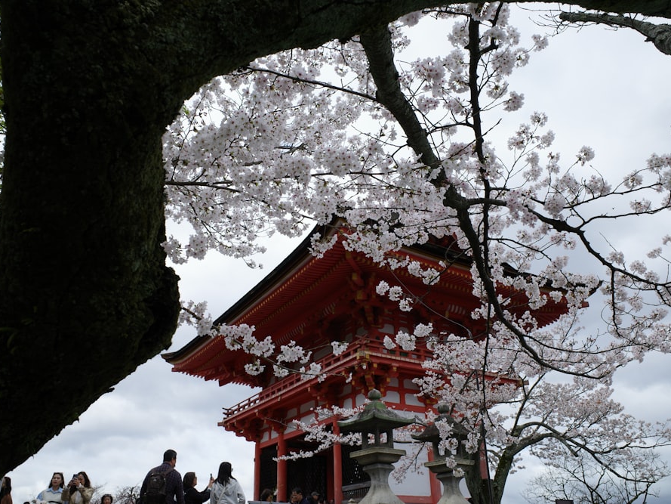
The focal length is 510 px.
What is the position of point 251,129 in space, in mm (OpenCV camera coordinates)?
(-701, -1024, 4233)

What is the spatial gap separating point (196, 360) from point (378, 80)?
15.5 metres

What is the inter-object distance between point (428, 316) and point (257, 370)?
8103 millimetres

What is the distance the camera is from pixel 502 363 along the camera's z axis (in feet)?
37.1

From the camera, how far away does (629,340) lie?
21.5 ft

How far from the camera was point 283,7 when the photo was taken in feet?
6.00

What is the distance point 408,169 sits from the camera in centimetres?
408

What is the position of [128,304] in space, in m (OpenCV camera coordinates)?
(-0.77, 0.20, 1.87)

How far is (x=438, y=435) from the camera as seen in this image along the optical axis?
259 inches

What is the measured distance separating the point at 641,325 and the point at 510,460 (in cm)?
332

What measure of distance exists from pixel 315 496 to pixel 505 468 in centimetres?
355

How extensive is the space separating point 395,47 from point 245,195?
2.47 metres

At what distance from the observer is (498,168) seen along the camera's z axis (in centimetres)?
480

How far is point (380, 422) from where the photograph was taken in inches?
231

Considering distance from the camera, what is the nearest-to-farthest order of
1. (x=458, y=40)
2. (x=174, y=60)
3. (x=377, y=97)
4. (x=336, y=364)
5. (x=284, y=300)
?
(x=174, y=60), (x=377, y=97), (x=458, y=40), (x=336, y=364), (x=284, y=300)

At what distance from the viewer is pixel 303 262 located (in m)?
11.3

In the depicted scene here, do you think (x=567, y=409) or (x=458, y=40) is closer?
(x=458, y=40)

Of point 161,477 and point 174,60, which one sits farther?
point 161,477

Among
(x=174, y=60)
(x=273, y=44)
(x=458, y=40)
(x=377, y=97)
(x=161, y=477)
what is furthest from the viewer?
(x=161, y=477)

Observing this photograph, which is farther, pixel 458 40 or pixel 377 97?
pixel 458 40

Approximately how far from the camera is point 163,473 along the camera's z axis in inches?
233

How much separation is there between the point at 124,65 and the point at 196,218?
4.00m

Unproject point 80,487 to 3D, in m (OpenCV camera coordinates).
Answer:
(-3.48, 3.21, 6.89)
